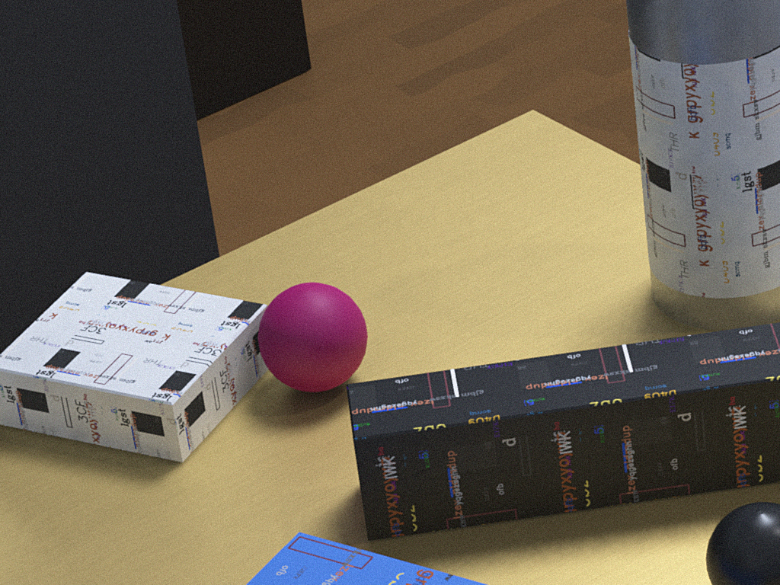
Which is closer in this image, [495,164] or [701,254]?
[701,254]

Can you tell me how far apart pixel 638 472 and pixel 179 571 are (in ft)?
0.56

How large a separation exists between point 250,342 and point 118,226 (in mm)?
491

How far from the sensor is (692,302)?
4.222 ft

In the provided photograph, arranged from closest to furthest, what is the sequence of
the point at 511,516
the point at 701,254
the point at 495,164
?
1. the point at 511,516
2. the point at 701,254
3. the point at 495,164

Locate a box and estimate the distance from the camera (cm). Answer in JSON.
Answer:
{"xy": [132, 366], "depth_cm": 126.4}

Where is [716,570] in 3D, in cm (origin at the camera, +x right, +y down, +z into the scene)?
(11.1, 9.5, 111.6)

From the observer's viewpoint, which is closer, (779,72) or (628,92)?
(779,72)

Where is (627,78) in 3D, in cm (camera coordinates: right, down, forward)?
(20.9, -18.9, 288.8)

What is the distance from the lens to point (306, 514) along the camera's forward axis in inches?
47.82

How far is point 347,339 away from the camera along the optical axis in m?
1.26

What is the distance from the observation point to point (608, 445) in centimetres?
118.2

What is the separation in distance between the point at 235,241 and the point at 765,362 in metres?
1.57

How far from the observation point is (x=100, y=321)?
4.251 ft

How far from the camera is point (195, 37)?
2873 millimetres

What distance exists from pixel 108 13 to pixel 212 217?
148 millimetres

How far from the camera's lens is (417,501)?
1188 millimetres

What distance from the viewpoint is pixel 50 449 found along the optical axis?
4.175 ft
